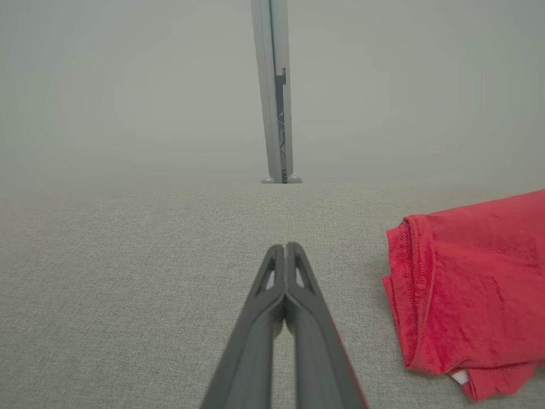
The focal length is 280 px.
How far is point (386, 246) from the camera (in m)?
0.309
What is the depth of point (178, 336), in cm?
23.2
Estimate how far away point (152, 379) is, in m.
0.207
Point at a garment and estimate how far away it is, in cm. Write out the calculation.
Pixel: (514, 283)
Endpoints: (504, 199), (534, 370)
Size in pixels = √((534 − 504)² + (370 − 199)²) = 174 px
True size ≈ 13.2 cm
Depth = focal length × true size / size in pixels = 280 × 13.2 / 174 = 21.2 cm
